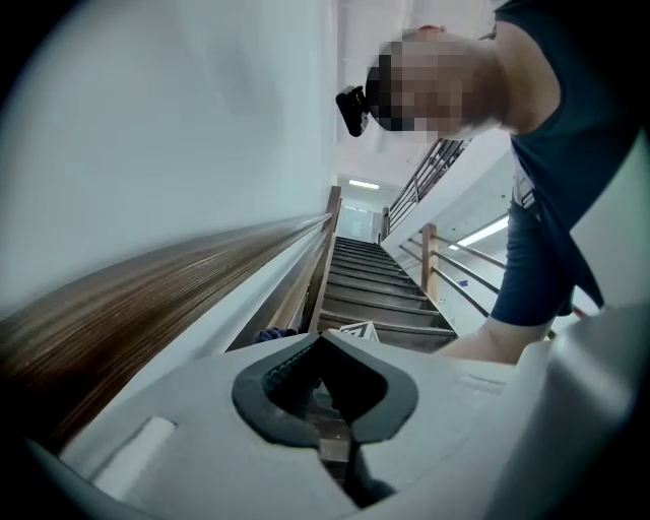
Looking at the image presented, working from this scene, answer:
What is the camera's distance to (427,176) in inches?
81.01

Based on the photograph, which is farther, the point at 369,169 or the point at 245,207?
the point at 369,169

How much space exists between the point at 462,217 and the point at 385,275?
1428mm

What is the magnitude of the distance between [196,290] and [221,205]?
0.562 ft

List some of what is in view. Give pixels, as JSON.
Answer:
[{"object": "rail", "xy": [143, 300]}]

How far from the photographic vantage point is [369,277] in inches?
72.63

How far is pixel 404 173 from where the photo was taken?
4.048 meters

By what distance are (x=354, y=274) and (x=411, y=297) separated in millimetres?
703

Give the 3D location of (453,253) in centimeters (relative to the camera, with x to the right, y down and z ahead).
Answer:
(246.2, -10.5, 242.1)

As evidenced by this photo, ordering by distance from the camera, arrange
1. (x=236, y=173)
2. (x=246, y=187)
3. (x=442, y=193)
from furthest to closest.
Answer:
1. (x=442, y=193)
2. (x=246, y=187)
3. (x=236, y=173)

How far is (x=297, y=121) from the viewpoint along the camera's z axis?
39.0cm

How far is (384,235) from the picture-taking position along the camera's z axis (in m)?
3.588

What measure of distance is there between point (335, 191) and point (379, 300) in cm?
143.6

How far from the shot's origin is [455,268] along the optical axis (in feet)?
7.641

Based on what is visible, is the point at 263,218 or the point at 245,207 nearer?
the point at 245,207

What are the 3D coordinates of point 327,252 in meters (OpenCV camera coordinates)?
(0.033, -0.074, 1.736)

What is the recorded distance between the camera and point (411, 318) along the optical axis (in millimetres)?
1231

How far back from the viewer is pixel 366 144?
13.549 ft
